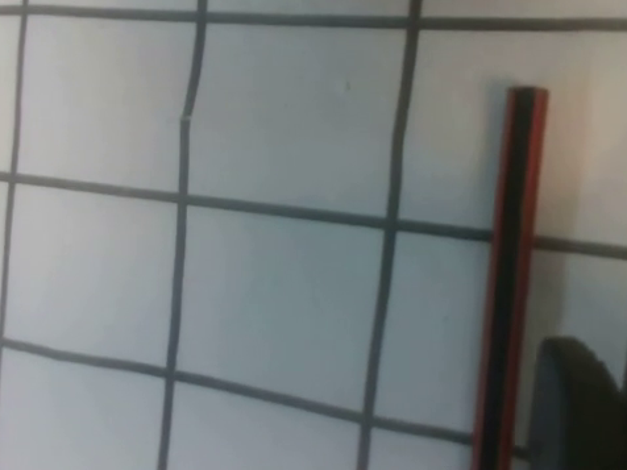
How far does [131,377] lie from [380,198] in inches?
2.98

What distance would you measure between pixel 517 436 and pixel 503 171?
0.172 ft

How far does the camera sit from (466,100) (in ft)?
0.513

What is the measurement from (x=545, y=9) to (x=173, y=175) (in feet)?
0.291

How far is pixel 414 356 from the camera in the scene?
6.35 inches

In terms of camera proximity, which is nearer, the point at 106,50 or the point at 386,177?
the point at 386,177

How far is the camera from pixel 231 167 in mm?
179

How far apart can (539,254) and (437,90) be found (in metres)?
0.038

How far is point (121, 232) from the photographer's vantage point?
0.191 m

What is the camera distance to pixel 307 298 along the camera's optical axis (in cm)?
17.1

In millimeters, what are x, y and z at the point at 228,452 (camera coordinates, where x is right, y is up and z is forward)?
(-19, -49, 180)

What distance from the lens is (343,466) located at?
0.553ft

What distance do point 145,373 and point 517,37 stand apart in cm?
11.2

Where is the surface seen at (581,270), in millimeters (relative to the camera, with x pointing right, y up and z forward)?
(50, -7, 148)

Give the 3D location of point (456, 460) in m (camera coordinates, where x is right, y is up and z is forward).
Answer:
(0.029, -0.046, 0.161)

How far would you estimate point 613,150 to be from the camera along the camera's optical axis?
0.475 ft

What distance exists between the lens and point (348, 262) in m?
0.167

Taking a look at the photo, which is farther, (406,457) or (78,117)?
(78,117)

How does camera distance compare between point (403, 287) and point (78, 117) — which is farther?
point (78, 117)

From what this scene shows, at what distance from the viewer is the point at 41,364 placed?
0.202m

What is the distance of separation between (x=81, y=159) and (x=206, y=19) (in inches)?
1.84
